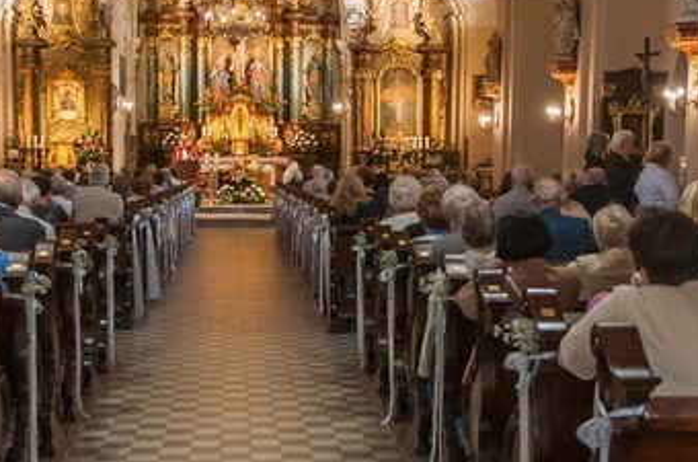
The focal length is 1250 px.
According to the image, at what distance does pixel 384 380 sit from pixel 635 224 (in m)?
4.70

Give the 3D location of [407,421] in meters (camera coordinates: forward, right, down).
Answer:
(7.48, 0.35, 1.15)

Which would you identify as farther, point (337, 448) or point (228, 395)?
point (228, 395)

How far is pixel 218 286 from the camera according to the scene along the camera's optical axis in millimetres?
14525

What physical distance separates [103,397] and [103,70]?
19319 millimetres

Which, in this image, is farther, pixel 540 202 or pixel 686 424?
pixel 540 202

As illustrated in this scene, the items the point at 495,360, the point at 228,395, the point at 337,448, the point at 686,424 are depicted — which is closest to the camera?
the point at 686,424

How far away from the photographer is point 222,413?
770cm

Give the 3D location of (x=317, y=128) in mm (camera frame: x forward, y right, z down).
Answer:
(30471, -790, -2480)

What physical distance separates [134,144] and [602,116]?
55.0 ft

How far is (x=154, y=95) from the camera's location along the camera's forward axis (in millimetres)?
30867

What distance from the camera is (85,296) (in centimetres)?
849

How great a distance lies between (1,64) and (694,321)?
2157 cm

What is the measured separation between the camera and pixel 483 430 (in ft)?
16.6

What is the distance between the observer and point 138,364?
9.38m

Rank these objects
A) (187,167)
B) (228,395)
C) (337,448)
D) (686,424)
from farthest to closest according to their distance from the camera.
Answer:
(187,167) > (228,395) > (337,448) > (686,424)

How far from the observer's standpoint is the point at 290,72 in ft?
100

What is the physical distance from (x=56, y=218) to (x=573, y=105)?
8.15 m

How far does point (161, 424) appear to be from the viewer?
7.42m

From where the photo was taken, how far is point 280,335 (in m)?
10.8

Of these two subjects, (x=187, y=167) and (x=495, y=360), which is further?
(x=187, y=167)

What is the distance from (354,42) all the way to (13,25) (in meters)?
7.74

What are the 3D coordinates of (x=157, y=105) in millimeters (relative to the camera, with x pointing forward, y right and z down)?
(30888, -4768, -3101)
